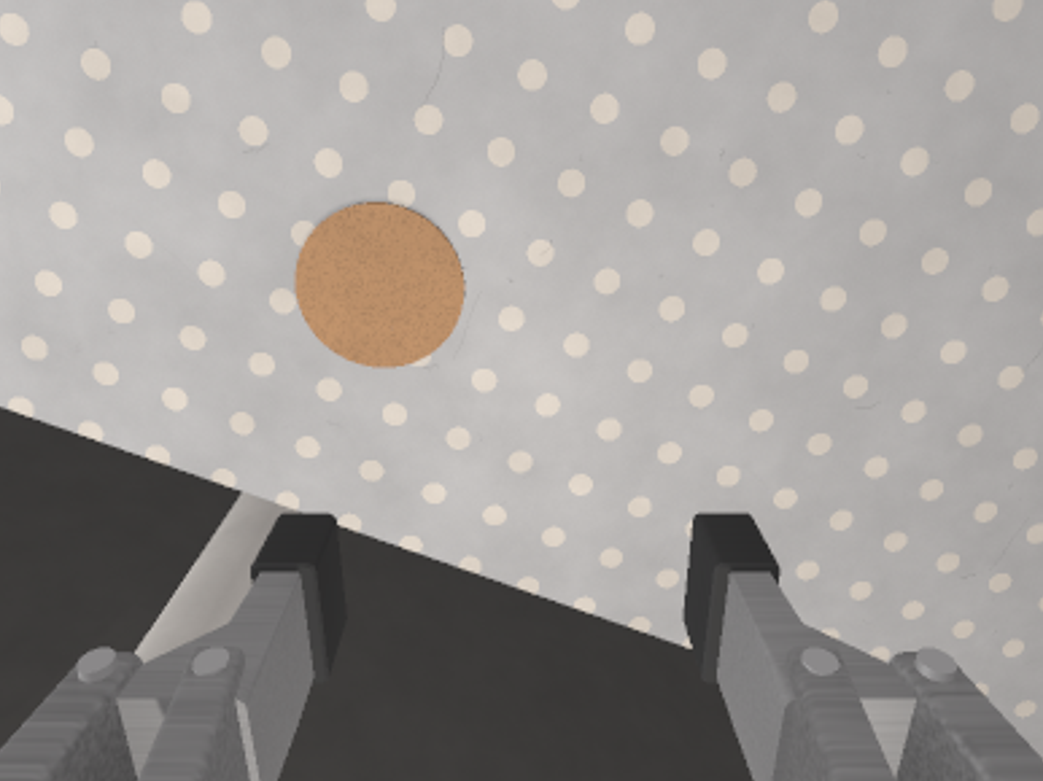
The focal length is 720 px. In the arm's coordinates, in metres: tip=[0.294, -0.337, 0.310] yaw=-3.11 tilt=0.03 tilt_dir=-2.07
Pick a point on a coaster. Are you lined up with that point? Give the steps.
Coaster: pixel (378, 284)
Going straight down, the gripper lands at: (505, 260)
Error right in the image ≈ -0.071 m
Error up in the image ≈ -0.013 m
Image right, in the arm's axes = (cos(yaw), sin(yaw)) = (cos(-3.11), sin(-3.11)) = (-1.000, -0.032)
Image up, in the arm's axes = (-sin(yaw), cos(yaw)) = (0.032, -1.000)
Move = error right × image right + error up × image up = -0.071 × (-1.000, -0.032) + (-0.013) × (0.032, -1.000) = (0.071, 0.015) m
New position = tip + move = (0.294, -0.337) + (0.071, 0.015) = (0.365, -0.322) m
Length of the move = √(0.071² + 0.015²) = 0.073 m
Lined up (within 0.02 m)? 0.073 ≥ 0.02, so no
